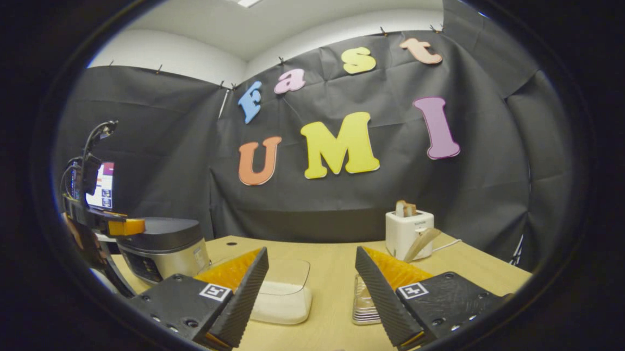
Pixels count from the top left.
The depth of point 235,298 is 6 cm.
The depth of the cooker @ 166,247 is 21 cm.
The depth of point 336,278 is 41 cm.
